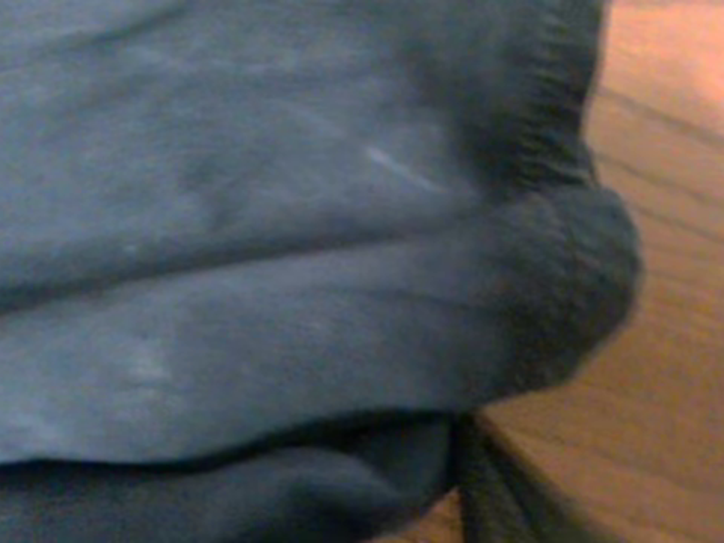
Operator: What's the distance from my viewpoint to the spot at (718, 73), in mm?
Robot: Estimated at 148 millimeters.
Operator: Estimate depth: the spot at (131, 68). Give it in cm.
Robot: It's about 14.4 centimeters away.
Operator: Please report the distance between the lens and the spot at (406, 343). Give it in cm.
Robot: That's 11.4 centimeters.
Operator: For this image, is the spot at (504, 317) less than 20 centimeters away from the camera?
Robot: yes
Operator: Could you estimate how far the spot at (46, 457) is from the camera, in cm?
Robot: Somewhere near 11.4 centimeters.
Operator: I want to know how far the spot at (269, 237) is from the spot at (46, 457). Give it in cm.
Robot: 7.4 centimeters
